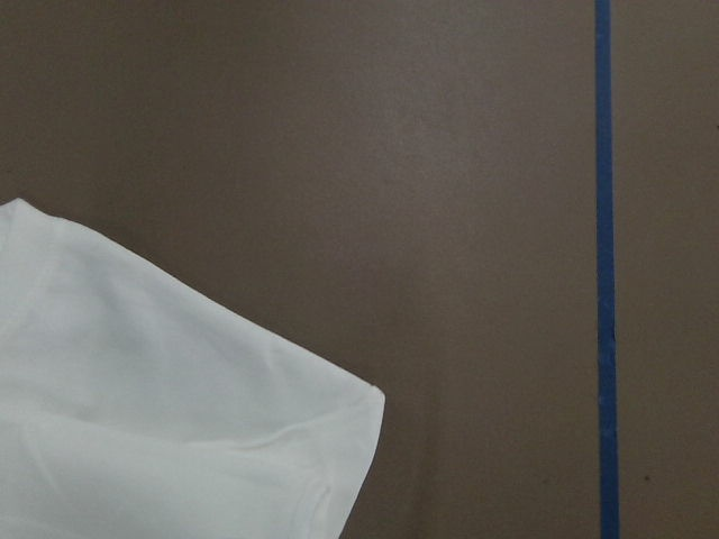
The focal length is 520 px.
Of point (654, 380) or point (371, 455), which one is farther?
point (654, 380)

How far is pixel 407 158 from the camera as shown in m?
0.292

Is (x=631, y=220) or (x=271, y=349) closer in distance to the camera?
(x=271, y=349)

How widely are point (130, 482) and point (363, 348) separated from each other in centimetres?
12.4

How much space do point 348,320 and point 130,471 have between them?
123 millimetres

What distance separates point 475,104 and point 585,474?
21.1 centimetres

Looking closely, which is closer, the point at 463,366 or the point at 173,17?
the point at 463,366

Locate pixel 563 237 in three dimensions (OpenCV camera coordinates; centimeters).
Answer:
(11.4, -1.7, 29.2)

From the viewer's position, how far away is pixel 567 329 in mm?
281

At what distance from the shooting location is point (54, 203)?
266 millimetres

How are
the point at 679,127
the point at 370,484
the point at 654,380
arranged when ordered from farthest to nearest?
the point at 679,127
the point at 654,380
the point at 370,484

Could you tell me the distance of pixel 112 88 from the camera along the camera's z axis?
0.283m

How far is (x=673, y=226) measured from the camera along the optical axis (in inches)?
11.85

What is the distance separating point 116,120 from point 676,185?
0.321m

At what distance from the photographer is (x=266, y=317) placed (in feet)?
0.868

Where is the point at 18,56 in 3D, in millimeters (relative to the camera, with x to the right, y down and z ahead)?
(-187, -115, 282)

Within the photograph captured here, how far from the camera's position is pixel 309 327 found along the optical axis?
0.266m

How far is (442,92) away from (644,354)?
7.29 inches

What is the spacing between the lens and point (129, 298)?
259mm

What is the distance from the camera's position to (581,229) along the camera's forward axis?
0.966 ft

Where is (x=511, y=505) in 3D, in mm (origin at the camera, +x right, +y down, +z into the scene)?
(75, 119, 259)

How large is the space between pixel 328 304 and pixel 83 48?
0.197 m

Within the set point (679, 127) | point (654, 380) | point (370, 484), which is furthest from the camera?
point (679, 127)
